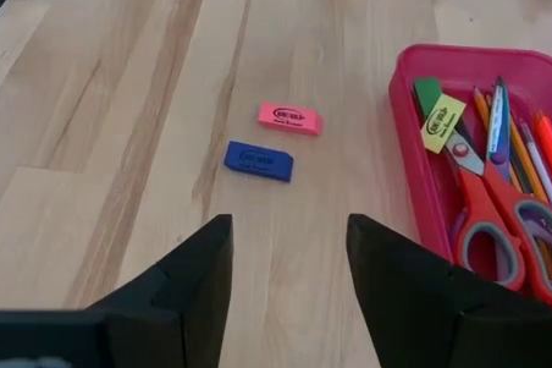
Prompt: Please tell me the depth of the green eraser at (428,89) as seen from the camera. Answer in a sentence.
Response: The depth is 12.8 in.

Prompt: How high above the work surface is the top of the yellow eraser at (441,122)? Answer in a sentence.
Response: Its top is 1.0 in up.

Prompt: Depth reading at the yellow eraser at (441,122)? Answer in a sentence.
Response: I'd say 11.8 in.

